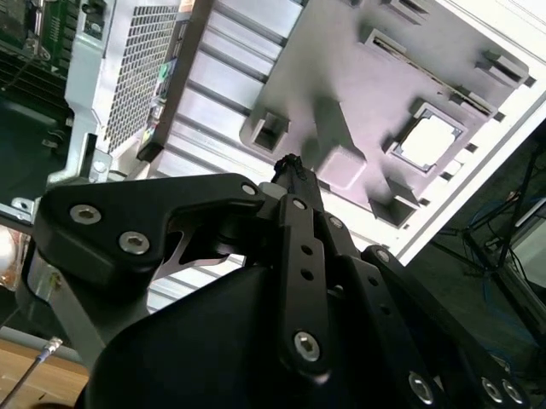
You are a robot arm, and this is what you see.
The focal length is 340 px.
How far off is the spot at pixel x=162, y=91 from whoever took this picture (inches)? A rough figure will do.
13 inches from the camera.
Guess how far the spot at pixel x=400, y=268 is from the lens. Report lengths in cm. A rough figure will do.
It's 12 centimetres away.
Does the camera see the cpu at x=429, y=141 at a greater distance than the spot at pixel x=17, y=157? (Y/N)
Y
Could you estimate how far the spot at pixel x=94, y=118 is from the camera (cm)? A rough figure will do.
Depth: 21 centimetres.
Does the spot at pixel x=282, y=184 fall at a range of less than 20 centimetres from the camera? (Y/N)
Y
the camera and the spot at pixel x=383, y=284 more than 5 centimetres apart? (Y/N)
Y
